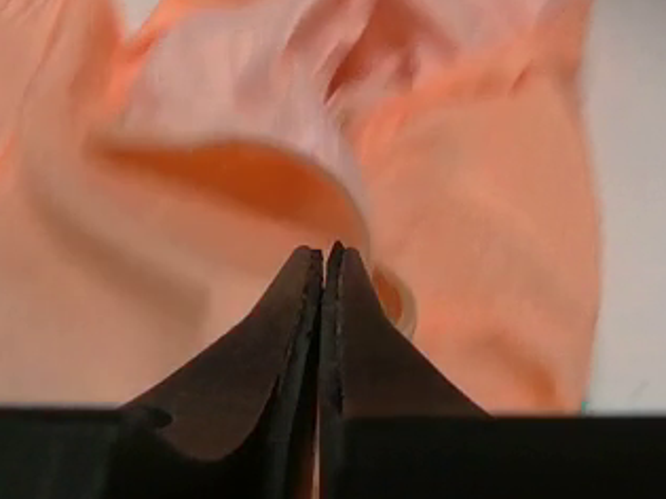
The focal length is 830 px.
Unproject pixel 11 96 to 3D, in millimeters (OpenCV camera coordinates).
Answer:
(-151, -72, 388)

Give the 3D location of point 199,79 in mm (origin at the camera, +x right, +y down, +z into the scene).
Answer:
(-59, -76, 366)

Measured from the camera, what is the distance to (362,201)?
333 mm

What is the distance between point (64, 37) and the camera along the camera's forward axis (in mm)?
405

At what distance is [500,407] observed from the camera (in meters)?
0.31

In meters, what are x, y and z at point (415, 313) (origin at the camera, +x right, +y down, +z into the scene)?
(0.031, 0.023, 0.308)

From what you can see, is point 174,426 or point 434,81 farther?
point 434,81

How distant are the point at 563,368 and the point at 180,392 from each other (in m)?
0.25

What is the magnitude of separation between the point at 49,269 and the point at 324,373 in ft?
0.90

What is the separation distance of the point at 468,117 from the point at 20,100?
0.681ft

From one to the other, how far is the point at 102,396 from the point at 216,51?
0.16 metres

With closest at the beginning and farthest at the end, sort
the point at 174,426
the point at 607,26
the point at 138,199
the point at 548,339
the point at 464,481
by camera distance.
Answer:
the point at 464,481, the point at 174,426, the point at 548,339, the point at 138,199, the point at 607,26

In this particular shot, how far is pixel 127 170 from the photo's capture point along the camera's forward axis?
1.176ft

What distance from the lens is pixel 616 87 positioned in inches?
15.49

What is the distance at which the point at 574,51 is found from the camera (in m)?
0.39

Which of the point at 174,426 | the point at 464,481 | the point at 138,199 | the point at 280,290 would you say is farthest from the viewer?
the point at 138,199

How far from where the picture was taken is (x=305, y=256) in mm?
138

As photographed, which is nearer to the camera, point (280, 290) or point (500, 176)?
point (280, 290)

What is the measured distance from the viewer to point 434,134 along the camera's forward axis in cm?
35.1

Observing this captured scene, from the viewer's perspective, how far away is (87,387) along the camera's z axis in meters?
0.32

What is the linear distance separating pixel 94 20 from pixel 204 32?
0.07 metres

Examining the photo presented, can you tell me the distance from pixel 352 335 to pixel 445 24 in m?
0.31

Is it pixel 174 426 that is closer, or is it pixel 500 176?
pixel 174 426
